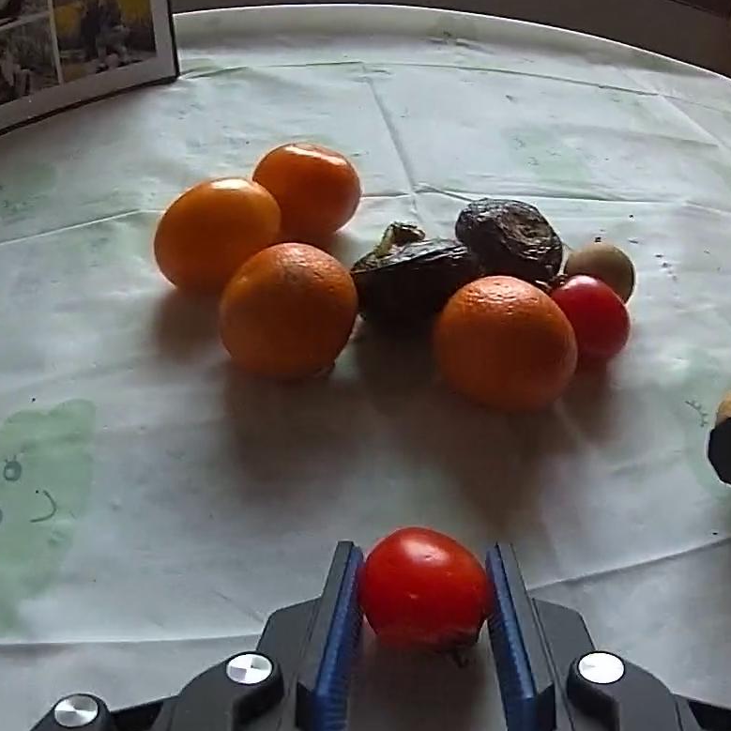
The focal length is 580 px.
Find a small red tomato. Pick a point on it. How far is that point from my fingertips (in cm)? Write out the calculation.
Where the fingertips would meet: at (419, 567), depth ≈ 13.1 cm
Small red tomato: at (422, 594), depth ≈ 10.7 cm
Forward = object depth − fingertip depth = 10.7 − 13.1 = -2.4 cm
Right of the fingertips ≈ 0.1 cm
Down from the fingertips ≈ -0.1 cm
Distance = √(forward² + right² + down²) = √((-2.4)² + 0.1² + (-0.1)²) = 2.4 cm
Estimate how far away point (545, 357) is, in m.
0.144
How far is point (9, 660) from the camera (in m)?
0.101
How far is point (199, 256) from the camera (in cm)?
16.5
